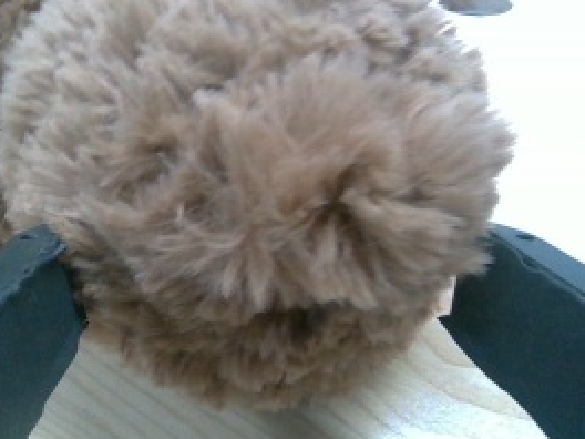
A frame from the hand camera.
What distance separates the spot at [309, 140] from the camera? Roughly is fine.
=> About 67 millimetres.
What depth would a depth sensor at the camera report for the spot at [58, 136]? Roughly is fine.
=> About 73 millimetres.
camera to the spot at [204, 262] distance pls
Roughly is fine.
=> About 67 millimetres.
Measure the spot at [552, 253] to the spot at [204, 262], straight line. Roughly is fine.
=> About 54 millimetres.
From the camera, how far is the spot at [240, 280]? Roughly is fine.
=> About 67 millimetres.
